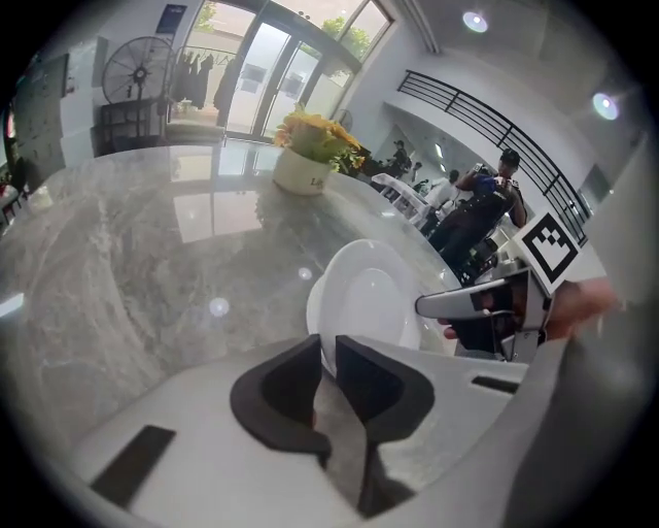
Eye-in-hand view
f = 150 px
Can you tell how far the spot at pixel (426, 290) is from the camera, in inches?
12 in
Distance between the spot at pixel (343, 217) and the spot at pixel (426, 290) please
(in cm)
26 cm
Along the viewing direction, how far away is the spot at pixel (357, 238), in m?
0.31 m
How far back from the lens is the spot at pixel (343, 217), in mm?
345 mm
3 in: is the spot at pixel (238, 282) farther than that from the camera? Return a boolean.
True
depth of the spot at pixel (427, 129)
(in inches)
118 in
